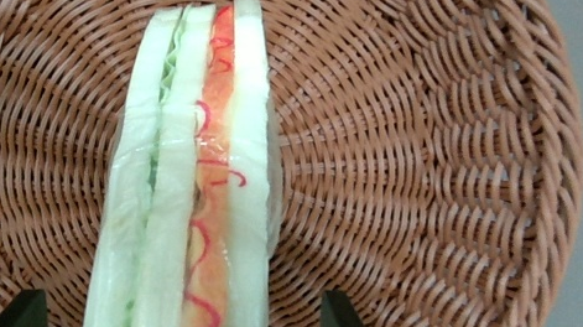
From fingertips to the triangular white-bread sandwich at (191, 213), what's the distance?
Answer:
1.8 in in a straight line.
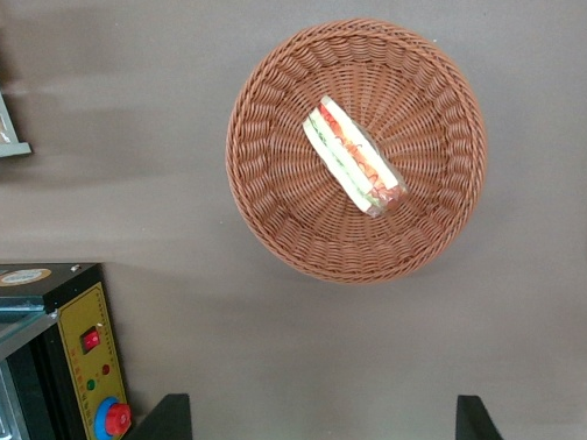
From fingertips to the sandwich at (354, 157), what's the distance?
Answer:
13.3 in in a straight line.
